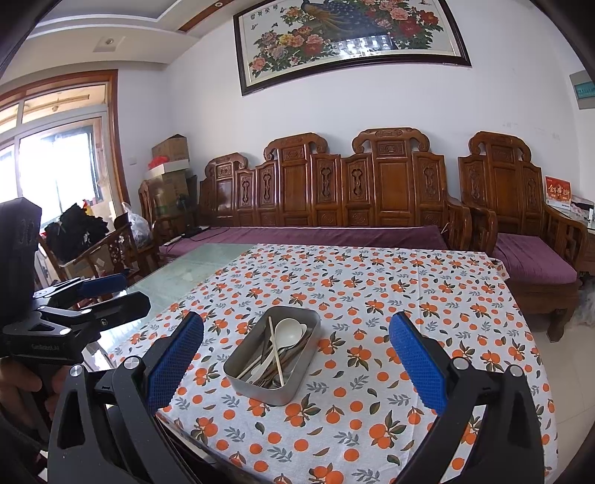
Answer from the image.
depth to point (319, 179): 1.559 meters
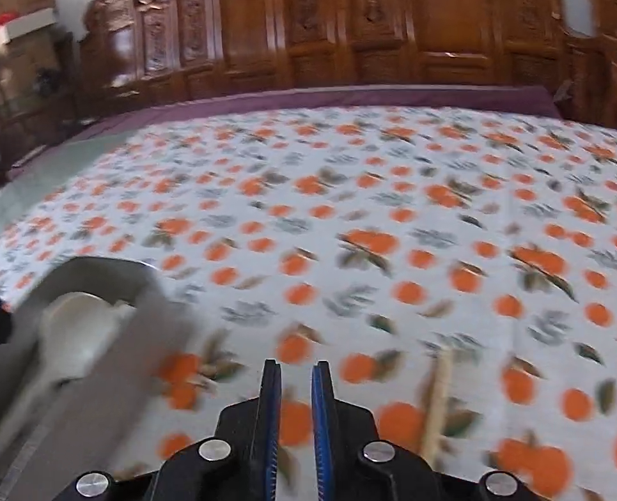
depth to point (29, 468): 0.134 meters
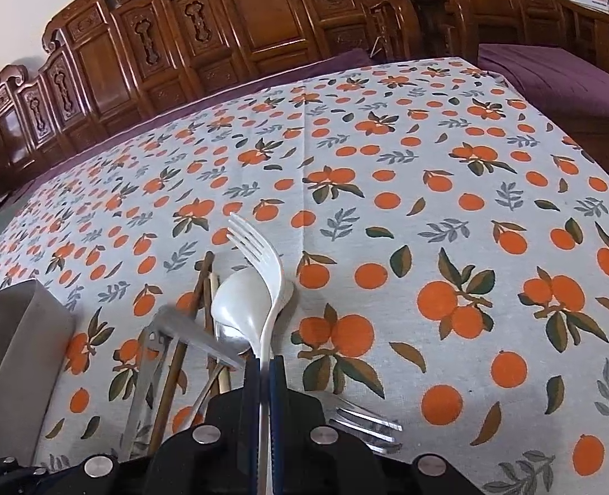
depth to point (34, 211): 0.559 meters
